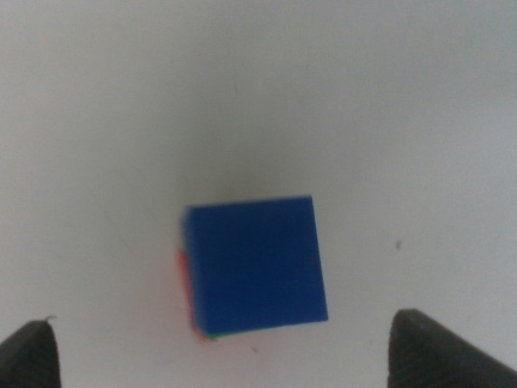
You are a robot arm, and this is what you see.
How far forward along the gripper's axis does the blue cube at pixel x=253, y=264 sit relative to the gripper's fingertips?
Close to 8.2 cm.

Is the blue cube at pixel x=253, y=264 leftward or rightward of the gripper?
Right, no doubt.

